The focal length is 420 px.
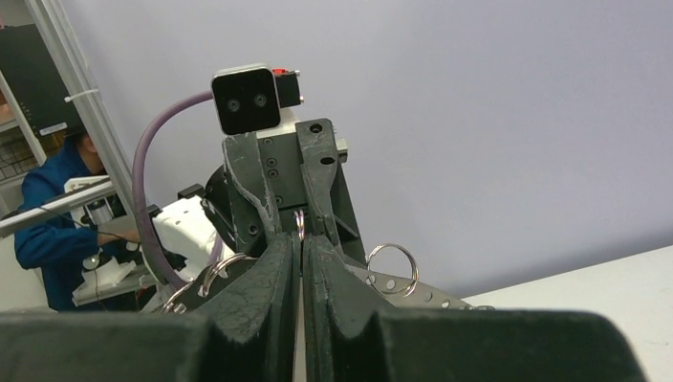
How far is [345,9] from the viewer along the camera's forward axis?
612 mm

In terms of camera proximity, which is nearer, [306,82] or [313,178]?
[313,178]

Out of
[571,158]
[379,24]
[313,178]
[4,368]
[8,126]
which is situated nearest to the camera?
[4,368]

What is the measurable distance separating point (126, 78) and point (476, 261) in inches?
26.21

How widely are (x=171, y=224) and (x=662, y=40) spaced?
727 mm

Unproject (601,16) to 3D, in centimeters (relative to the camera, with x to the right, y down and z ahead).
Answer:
(37.9, -24.9, 61.4)

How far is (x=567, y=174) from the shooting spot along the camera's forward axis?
2.267 ft

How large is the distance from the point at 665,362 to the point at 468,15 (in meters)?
0.508

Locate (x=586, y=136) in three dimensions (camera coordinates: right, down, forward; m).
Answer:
(0.389, -0.085, 0.670)

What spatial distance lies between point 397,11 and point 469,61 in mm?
133

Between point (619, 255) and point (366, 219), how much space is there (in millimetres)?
437

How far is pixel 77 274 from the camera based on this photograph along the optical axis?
4.385 ft

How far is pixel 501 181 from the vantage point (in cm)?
69.5

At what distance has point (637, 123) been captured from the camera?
663 mm

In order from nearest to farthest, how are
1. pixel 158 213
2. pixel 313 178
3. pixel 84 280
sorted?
pixel 313 178, pixel 158 213, pixel 84 280

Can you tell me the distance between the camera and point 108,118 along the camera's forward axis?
665mm

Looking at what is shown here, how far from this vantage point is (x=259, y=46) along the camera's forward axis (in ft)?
2.067

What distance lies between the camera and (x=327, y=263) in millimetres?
110

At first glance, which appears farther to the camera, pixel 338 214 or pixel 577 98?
pixel 577 98

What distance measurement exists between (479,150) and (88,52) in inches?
25.41

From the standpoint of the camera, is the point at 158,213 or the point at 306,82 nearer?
the point at 158,213

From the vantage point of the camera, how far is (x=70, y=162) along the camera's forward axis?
1249mm

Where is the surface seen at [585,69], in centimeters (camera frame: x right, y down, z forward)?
(37.0, -18.1, 63.8)
